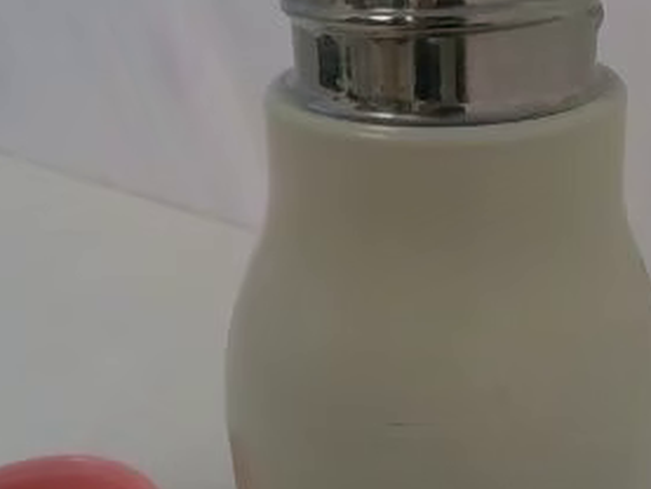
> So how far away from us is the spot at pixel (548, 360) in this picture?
11.2cm
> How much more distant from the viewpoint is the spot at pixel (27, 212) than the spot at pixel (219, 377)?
20.4cm
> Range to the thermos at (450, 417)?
11.2cm
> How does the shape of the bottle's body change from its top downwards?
It is rounded and narrower near the top, then curves outwards to become wider lower down.
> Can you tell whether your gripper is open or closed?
No, none of the gripper's fingers or jaws can be seen in this view, so I can't tell.
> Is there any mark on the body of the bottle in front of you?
Yes, there is a short, thin, dark line on the lower part of its body.
